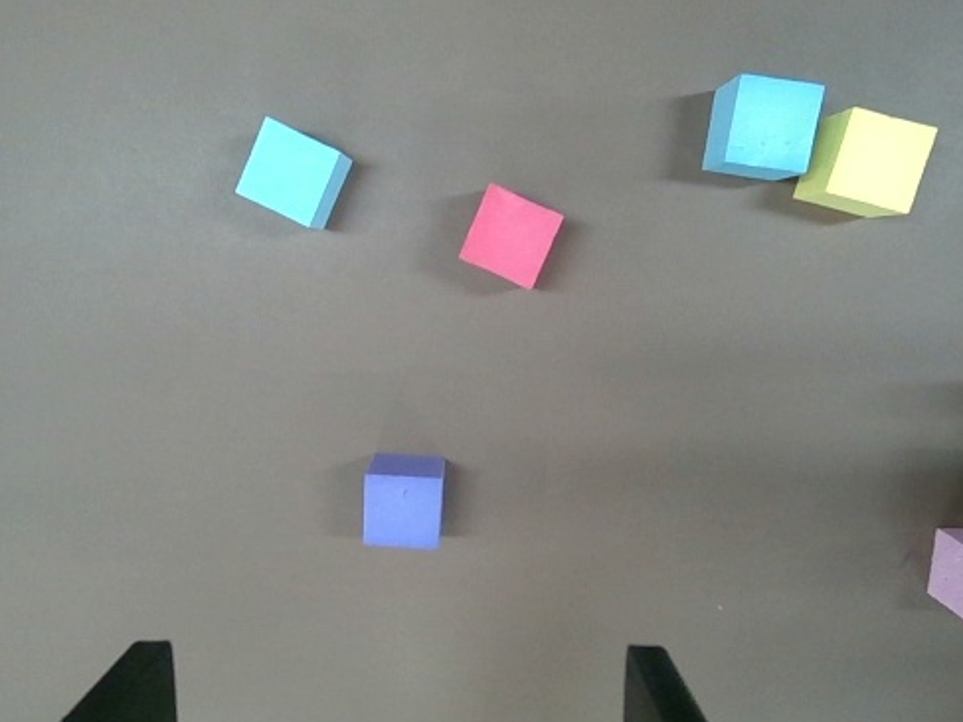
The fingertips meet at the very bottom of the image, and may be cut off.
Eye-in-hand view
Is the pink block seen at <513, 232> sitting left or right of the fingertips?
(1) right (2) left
1
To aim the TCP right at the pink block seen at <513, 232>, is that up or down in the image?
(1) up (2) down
1
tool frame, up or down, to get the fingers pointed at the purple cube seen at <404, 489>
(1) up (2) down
2
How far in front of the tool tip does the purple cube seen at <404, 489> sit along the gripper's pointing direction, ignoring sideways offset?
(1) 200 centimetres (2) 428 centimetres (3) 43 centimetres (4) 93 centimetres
3
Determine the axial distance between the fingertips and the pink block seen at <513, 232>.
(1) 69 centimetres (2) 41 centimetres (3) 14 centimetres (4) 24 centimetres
2
